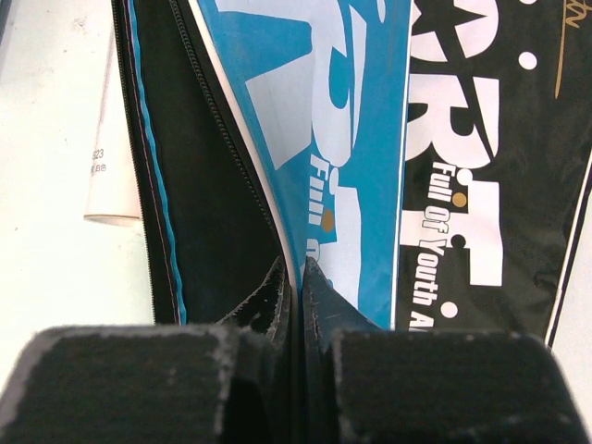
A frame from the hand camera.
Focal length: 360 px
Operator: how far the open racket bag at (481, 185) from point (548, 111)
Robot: About 8.9 centimeters.
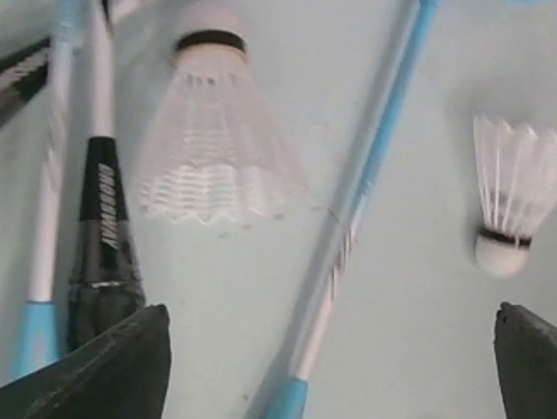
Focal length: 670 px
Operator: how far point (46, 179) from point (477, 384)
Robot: About 23.6 centimeters.
